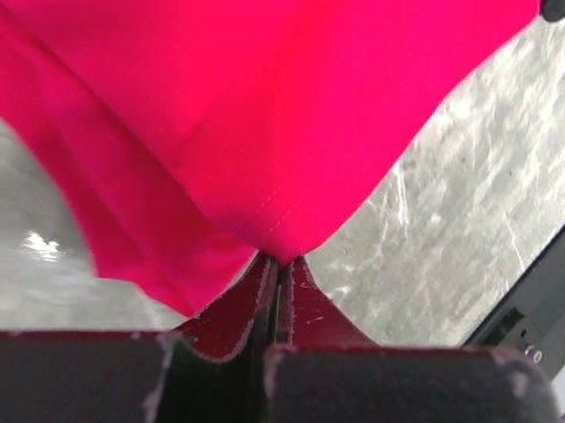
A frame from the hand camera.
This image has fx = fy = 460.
Q1. the depth at the spot at pixel (496,154)?
A1. 0.254m.

Q2. how far away is the spot at pixel (303,21) from the camera in this shot
A2. 0.175m.

Q3. The spot at pixel (556,381) is it farther from camera than the spot at pixel (166,239)? True or false?
A3. True.

